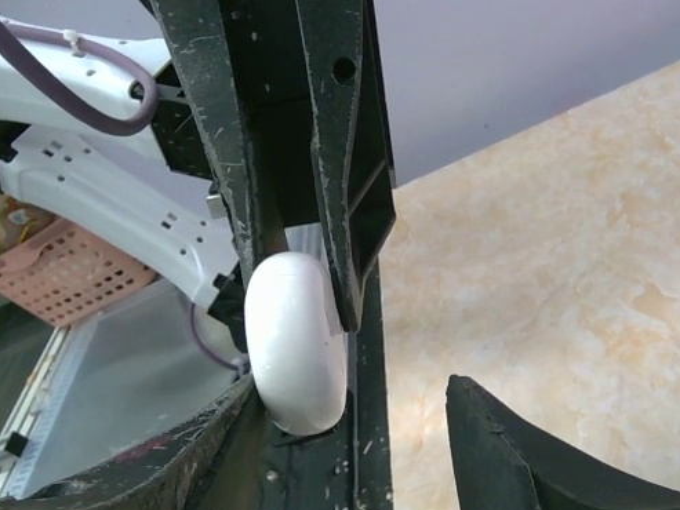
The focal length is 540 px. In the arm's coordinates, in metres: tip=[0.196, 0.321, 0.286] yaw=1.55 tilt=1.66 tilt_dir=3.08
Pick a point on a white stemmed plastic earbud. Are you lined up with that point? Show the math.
White stemmed plastic earbud: pixel (295, 335)
Spot straight below the gripper: (360, 386)
Error right in the image ≈ -0.002 m
Error up in the image ≈ -0.006 m (measured parallel to the ground, though from here the point appears above the landing spot)
Image right, in the arm's axes = (cos(yaw), sin(yaw)) = (cos(1.55), sin(1.55)) = (0.021, 1.000)
Image up, in the arm's axes = (-sin(yaw), cos(yaw)) = (-1.000, 0.021)
Move = error right × image right + error up × image up = -0.002 × (0.021, 1.000) + (-0.006) × (-1.000, 0.021) = (0.006, -0.002) m
Goal = tip + move = (0.196, 0.321) + (0.006, -0.002) = (0.202, 0.319) m
Distance to move = √(0.006² + (-0.002)²) = 0.006 m
Lined up (within 0.02 m)? 0.006 < 0.02, so yes
